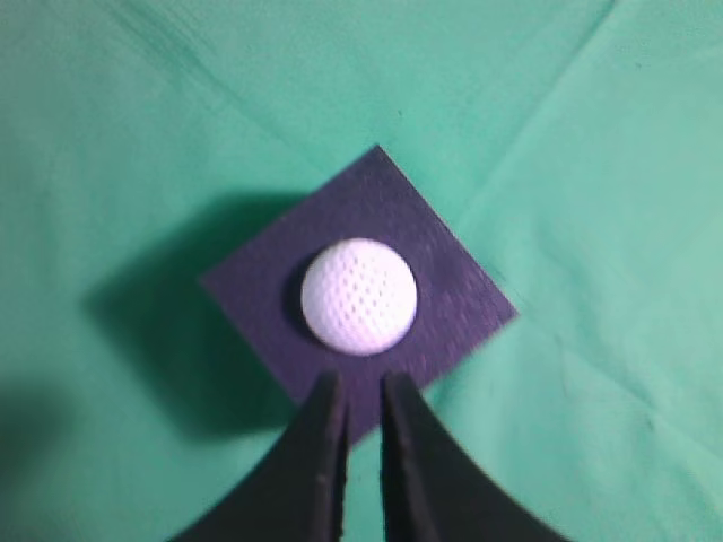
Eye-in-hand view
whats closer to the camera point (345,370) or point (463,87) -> point (345,370)
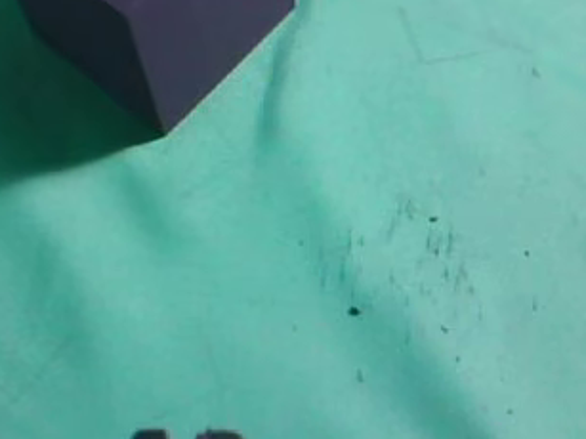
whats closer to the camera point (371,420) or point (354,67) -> point (371,420)
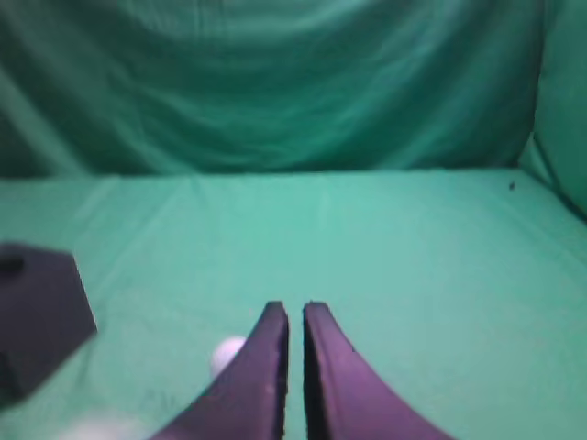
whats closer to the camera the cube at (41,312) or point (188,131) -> cube at (41,312)
